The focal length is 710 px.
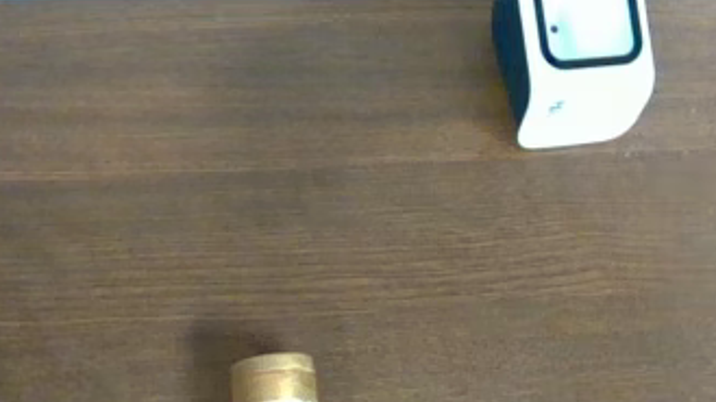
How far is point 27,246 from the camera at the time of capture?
44.1cm

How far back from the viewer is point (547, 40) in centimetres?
46.7

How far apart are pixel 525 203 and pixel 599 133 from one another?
0.255 ft

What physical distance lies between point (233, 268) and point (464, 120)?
19.7 cm

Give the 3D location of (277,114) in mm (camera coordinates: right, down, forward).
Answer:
(-56, -59, 503)

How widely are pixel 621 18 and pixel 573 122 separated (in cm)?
7.3

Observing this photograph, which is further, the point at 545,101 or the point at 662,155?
the point at 662,155

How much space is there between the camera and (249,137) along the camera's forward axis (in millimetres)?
492

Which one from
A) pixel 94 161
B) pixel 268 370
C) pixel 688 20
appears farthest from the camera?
pixel 688 20

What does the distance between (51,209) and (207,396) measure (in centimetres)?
15.8

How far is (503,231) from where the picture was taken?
0.482 metres

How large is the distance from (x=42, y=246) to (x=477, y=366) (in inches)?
11.12

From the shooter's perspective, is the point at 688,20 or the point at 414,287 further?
the point at 688,20

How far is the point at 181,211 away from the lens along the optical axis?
463 millimetres

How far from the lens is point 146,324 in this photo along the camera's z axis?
427 millimetres

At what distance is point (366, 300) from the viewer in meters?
0.449

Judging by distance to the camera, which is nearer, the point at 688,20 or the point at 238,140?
the point at 238,140

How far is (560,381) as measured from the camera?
43.9 centimetres

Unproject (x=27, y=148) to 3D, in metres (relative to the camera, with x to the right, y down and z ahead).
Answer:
(-0.216, -0.033, 0.470)

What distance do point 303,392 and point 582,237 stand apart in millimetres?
232

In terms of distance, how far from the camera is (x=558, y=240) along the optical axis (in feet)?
1.587

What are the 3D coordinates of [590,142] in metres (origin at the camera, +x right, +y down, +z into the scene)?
(0.169, -0.042, 0.517)

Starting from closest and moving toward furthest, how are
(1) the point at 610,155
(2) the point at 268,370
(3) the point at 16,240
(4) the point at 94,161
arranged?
(2) the point at 268,370 → (3) the point at 16,240 → (4) the point at 94,161 → (1) the point at 610,155
